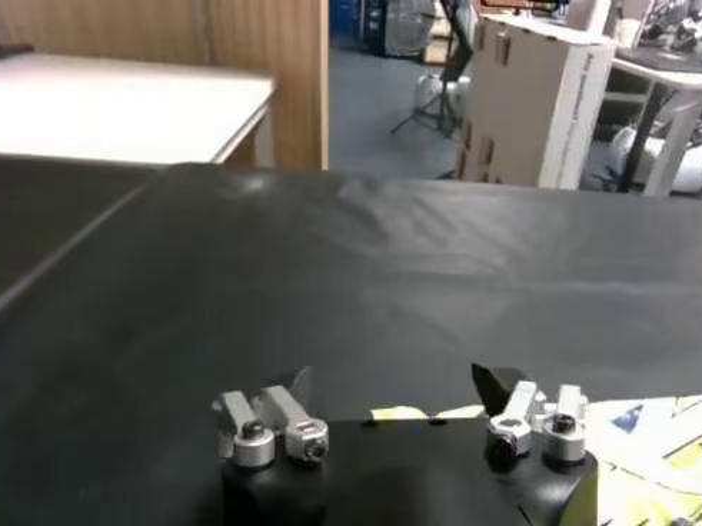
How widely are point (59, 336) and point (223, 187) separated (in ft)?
0.77

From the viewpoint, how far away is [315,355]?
292 mm

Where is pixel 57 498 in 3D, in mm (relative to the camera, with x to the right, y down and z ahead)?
(-128, 103, 211)

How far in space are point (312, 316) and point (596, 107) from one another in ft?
3.39

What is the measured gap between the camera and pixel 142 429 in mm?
242

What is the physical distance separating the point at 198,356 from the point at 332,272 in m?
0.12

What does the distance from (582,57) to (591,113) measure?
134 mm

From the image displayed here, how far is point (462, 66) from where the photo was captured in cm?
350.2

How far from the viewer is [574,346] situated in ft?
1.00

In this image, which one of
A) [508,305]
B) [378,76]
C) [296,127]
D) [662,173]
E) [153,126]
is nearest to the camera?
[508,305]

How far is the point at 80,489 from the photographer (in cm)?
21.4

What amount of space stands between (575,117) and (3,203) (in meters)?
1.09

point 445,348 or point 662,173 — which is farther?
point 662,173

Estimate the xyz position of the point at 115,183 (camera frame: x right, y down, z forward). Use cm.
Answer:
(-24.1, -8.1, 49.3)

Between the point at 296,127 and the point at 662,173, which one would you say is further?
the point at 662,173

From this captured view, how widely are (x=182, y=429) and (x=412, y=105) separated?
401.0cm

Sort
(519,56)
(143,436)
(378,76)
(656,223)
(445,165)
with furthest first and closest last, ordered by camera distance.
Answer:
(378,76) > (445,165) > (519,56) > (656,223) > (143,436)

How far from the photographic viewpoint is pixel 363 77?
4759 millimetres

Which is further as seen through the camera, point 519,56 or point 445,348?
point 519,56

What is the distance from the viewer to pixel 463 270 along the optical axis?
37.7 cm

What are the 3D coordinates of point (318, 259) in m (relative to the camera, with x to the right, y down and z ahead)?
(-0.026, -0.003, 0.385)

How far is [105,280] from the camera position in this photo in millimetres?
350

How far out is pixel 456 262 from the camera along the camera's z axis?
38.8 cm
